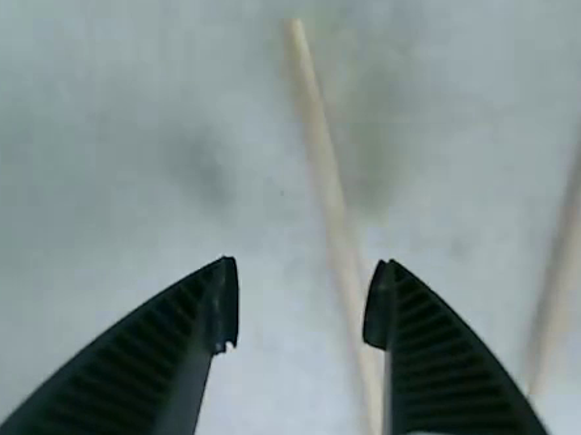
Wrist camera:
**Question:** Distance from camera: which is greater, the point at 529,152 or the point at 338,365?
**Answer:** The point at 338,365

**Question:** Now find how far the point at 338,365 is from the point at 250,37.
**Answer:** 87 mm

**Question:** At what distance from the camera does the point at 380,273 appear?
**Answer:** 123 mm

**Question:** How far is the point at 513,188 from me, looking through this camera?
**Answer:** 140 mm

